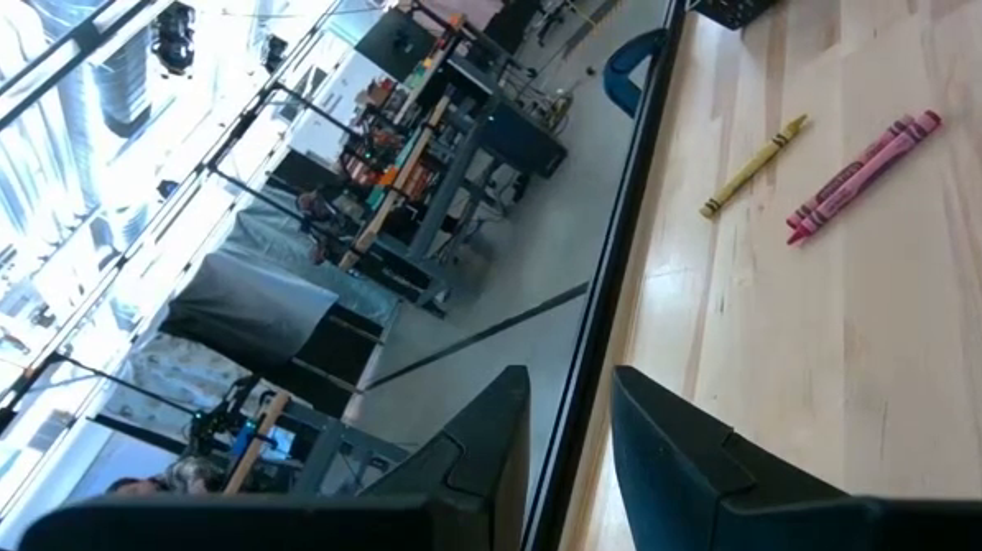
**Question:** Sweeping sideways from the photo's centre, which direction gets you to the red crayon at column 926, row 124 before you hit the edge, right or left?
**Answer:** right

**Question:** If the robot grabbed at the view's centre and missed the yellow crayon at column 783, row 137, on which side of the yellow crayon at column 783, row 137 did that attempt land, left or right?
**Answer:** left

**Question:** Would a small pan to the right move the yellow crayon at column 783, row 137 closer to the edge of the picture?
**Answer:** no

